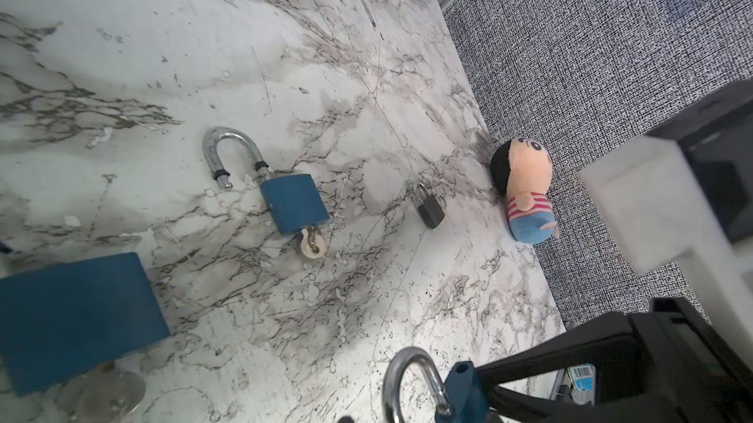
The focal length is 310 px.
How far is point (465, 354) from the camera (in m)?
0.334
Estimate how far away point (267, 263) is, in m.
0.199
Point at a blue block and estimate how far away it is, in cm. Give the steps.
Location: (73, 315)
Edges: (52, 266), (94, 367)
Size in the image = sqrt((94 - 52)^2 + (367 - 266)^2) = 109 px
Actual size ≈ 3.9 cm
Distance from the camera = focal length * actual size / size in the image = 310 * 3.9 / 109 = 11.1 cm
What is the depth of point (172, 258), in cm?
16.1
